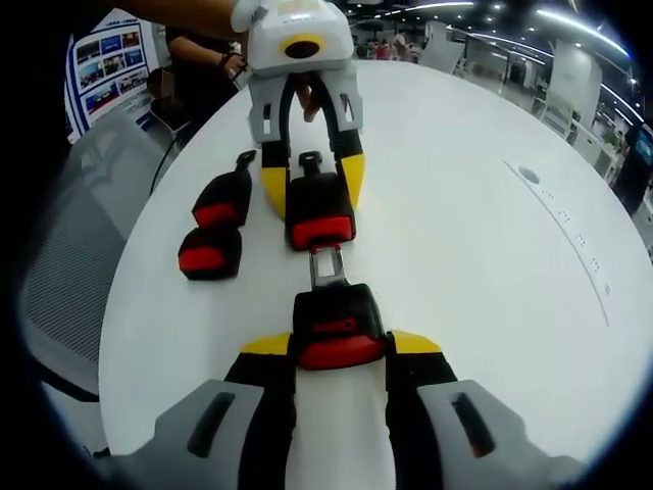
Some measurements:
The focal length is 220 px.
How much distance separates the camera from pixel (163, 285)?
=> 0.159 m.
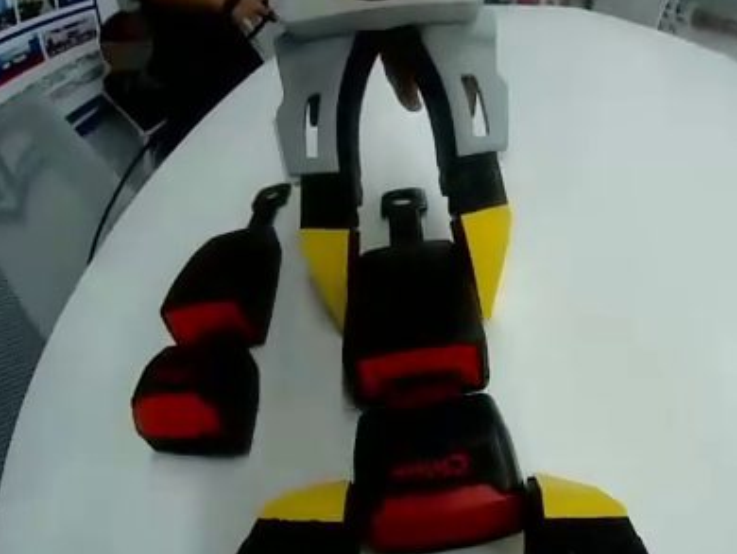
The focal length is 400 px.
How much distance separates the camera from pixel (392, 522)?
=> 0.096 m.
